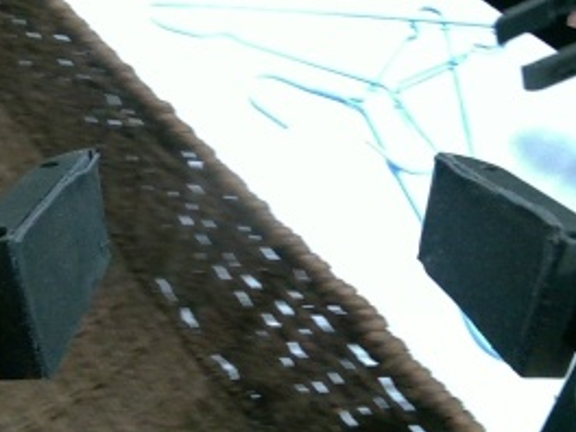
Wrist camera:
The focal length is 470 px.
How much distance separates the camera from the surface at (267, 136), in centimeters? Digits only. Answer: 34.2
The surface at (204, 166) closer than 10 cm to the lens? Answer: no
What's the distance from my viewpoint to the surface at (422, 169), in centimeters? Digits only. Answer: 37.9
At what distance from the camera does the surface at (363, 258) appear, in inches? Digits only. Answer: 12.2
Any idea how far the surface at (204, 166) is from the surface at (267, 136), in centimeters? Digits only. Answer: 19.0
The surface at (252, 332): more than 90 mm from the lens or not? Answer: yes
